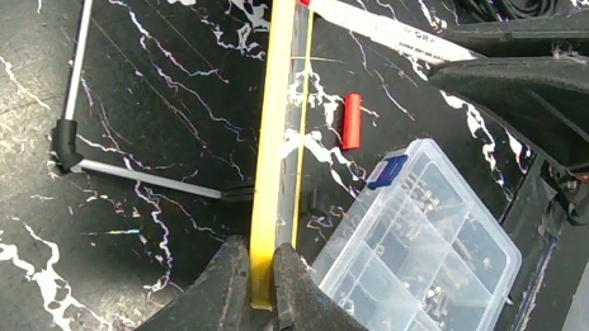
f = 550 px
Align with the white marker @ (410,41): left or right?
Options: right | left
right

